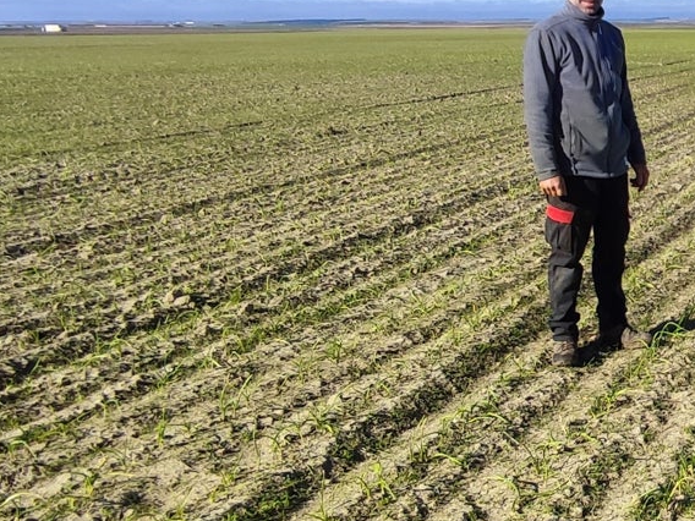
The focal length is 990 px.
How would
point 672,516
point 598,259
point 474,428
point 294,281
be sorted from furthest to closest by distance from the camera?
point 294,281 > point 598,259 > point 474,428 > point 672,516

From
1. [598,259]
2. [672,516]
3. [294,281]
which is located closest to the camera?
[672,516]

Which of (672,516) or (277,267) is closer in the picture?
(672,516)

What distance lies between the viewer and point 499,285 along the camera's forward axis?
6.95 meters

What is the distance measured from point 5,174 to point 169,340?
6.95m

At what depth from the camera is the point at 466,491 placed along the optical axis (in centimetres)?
394

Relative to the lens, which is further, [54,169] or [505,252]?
[54,169]

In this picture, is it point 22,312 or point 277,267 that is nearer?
point 22,312

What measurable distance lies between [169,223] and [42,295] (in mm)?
2450

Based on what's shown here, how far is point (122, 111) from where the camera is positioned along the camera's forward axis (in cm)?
1988

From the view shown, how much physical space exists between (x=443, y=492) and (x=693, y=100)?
65.1 feet

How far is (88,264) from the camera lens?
7436mm

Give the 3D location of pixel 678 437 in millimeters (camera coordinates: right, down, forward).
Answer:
(1481, 793, 4469)

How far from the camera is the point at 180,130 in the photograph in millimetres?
16494

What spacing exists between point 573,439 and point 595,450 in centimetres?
13

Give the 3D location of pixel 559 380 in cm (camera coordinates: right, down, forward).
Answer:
(110, 63, 517)

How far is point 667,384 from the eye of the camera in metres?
5.13

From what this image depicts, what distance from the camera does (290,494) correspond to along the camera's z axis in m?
3.91

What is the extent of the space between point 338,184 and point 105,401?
648cm

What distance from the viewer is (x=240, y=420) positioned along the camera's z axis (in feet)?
15.3

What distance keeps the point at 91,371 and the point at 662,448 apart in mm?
2893

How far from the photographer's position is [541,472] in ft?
13.5

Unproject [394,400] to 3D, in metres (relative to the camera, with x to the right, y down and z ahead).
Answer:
(0.23, 0.69, 4.86)
